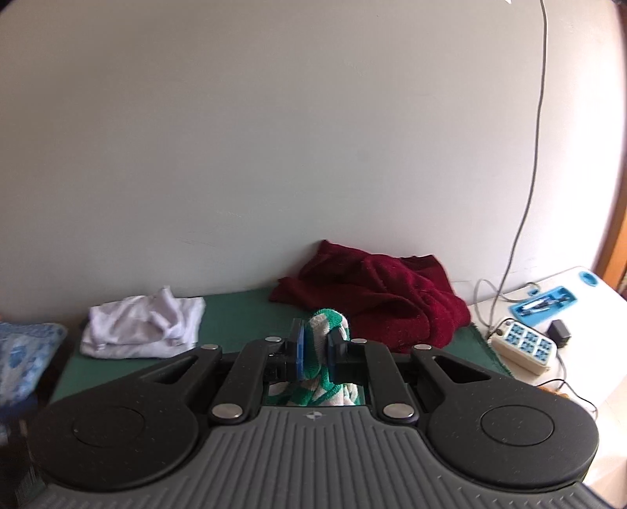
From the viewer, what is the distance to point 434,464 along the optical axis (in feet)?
0.132

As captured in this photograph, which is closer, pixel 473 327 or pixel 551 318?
pixel 473 327

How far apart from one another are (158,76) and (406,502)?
521mm

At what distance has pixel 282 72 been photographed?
38.2 centimetres

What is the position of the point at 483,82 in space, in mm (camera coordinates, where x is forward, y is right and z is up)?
(426, 320, 345)

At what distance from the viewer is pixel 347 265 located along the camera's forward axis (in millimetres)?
467

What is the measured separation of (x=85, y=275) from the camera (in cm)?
46.7

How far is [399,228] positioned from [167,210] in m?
0.429

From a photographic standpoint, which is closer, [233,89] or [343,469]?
[343,469]

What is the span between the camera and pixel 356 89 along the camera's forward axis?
1.361 feet

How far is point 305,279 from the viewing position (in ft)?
1.662

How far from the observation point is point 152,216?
1.482ft

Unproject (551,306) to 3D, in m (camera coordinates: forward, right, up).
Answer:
(0.572, 0.601, -0.125)

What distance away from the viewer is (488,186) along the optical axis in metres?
0.538

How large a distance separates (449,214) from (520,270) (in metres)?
0.335

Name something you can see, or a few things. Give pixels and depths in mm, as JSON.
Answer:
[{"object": "power strip", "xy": [523, 346], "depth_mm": 442}, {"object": "striped garment", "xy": [327, 325], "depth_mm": 117}]

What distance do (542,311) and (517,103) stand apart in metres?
0.495

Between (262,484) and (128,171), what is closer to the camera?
(262,484)
